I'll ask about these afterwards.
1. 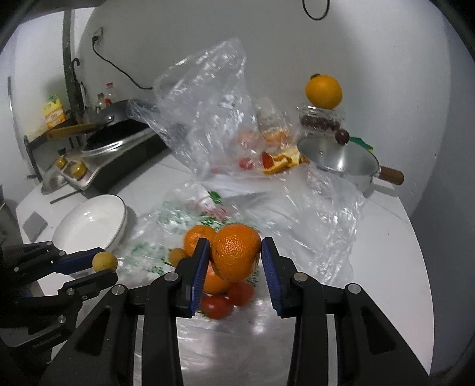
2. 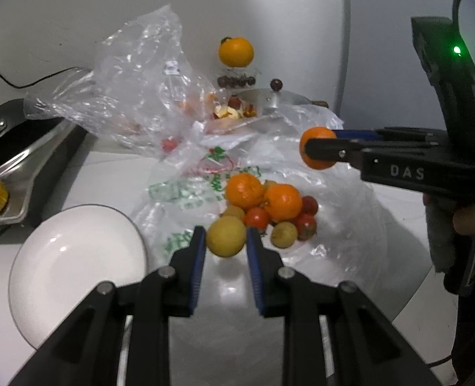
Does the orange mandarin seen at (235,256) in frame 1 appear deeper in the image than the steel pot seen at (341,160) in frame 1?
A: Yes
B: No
B
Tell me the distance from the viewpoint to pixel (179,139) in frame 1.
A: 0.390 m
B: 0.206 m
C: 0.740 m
A
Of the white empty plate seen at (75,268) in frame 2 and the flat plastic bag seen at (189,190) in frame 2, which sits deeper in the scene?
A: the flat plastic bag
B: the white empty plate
A
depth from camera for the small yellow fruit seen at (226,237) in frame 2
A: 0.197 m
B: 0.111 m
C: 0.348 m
B
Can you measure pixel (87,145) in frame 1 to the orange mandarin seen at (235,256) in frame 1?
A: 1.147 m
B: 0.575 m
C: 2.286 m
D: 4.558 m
B
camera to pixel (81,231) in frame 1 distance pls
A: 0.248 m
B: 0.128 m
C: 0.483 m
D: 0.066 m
A
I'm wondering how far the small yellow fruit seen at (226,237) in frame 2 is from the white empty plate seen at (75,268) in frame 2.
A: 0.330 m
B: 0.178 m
B
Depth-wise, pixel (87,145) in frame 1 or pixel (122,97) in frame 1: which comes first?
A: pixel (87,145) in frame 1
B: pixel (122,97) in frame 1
A
